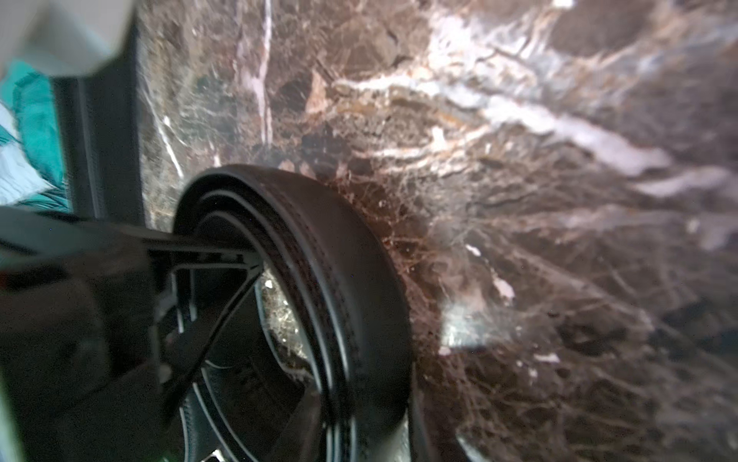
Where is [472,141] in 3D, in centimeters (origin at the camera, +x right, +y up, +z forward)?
(3.0, 2.5, 7.3)

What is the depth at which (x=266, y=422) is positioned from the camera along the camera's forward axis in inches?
5.19

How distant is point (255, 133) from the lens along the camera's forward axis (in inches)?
5.23

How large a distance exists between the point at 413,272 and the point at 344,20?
0.284 feet

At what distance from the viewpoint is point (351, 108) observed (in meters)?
0.096

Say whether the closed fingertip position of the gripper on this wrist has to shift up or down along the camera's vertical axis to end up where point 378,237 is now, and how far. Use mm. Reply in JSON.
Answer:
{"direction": "up", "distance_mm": 50}

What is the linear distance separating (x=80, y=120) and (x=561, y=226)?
343 mm

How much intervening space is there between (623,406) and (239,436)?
0.495 feet

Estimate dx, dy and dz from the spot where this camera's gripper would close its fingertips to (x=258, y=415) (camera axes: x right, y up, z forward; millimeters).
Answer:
(-56, -36, 38)

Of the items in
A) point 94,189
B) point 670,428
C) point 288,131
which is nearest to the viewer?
point 670,428

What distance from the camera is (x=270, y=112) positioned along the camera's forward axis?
0.124 meters

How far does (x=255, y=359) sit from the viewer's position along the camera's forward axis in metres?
0.146

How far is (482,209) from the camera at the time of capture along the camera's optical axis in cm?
7.4

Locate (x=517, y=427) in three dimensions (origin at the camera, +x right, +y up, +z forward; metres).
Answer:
(0.045, -0.052, 0.076)

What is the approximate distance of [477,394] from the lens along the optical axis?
8.2 cm

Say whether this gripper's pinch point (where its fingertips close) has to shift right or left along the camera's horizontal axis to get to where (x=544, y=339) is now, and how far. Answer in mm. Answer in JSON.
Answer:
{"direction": "right", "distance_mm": 47}

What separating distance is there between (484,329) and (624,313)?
32mm

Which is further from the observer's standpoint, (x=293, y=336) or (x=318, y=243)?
(x=293, y=336)

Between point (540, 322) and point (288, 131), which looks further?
point (288, 131)

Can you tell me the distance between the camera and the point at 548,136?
0.063m

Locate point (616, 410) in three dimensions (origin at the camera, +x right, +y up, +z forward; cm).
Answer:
(6.1, -3.9, 6.2)

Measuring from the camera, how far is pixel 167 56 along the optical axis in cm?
18.2

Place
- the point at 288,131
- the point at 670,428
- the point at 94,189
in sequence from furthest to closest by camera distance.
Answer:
the point at 94,189 > the point at 288,131 > the point at 670,428

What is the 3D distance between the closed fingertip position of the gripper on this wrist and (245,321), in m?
0.085

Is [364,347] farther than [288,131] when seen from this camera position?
No

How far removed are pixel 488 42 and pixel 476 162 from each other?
28mm

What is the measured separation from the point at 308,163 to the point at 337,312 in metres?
0.066
